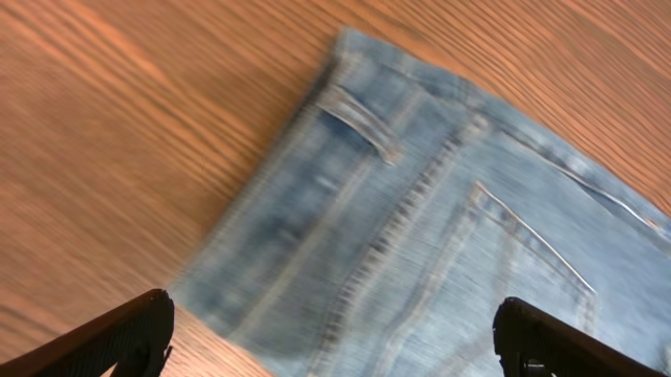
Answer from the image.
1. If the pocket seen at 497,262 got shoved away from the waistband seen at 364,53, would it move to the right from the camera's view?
Yes.
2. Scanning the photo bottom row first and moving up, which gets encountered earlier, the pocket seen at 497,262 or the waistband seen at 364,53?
The pocket.
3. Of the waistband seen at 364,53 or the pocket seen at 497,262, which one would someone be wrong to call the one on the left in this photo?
The pocket.
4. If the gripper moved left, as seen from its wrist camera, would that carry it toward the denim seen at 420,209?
No.
